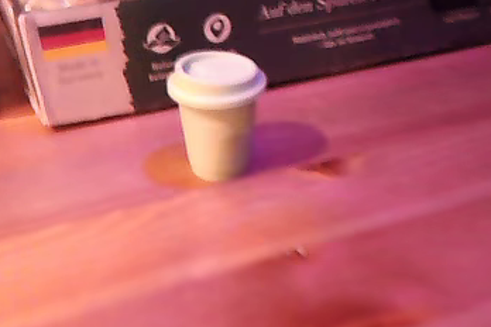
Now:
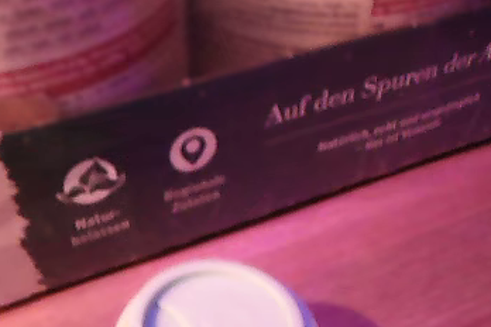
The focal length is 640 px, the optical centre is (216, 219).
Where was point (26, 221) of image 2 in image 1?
[127, 58]
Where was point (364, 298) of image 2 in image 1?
[315, 119]
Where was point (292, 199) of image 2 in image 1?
[279, 76]
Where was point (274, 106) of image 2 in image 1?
[263, 6]
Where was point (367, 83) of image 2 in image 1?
[320, 0]
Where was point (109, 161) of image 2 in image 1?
[171, 27]
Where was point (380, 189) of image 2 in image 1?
[337, 78]
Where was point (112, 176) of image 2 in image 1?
[172, 37]
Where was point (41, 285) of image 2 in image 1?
[131, 106]
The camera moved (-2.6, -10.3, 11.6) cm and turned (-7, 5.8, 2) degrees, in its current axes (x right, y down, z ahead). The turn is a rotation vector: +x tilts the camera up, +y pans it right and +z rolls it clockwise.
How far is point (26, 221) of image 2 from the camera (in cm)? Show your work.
Match in image 1: (127, 58)
Lens distortion: small
Corrected for the turn = (127, 58) rotated by (7, -5.8, -2) degrees = (47, -28)
Disparity in y = -28 − 221 = -249 px
Pixels from centre = -28 − 219 = -247 px
Depth = (focal length × move down − pixels from centre × move ahead) ÷ disparity = (640 × (-10.3) − (-247) × 11.6) ÷ (-249) = (-6592 − (-2865.2)) ÷ (-249) = -3726.8 ÷ (-249) = 15.0 cm
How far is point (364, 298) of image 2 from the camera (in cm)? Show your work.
Match in image 1: (315, 119)
Lens distortion: small
Corrected for the turn = (315, 119) rotated by (7, -5.8, -2) degrees = (246, 36)
Disparity in y = 36 − 298 = -262 px
Pixels from centre = 36 − 219 = -183 px
Depth = (focal length × move down − pixels from centre × move ahead) ÷ disparity = (640 × (-10.3) − (-183) × 11.6) ÷ (-262) = (-6592 − (-2122.8)) ÷ (-262) = -4469.2 ÷ (-262) = 17.1 cm
